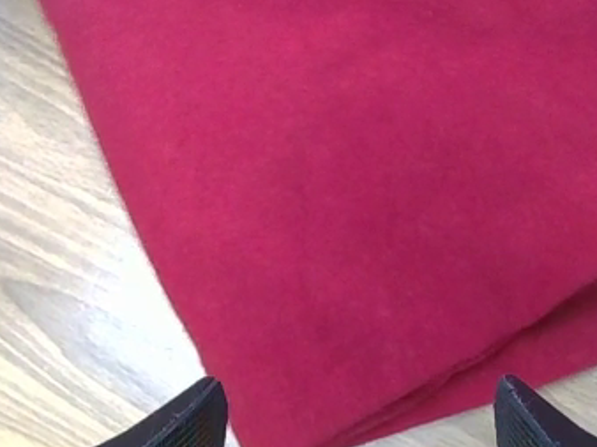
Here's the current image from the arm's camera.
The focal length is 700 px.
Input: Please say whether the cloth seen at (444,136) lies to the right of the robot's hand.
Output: Yes.
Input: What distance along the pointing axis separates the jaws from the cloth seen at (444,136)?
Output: 0.118m.
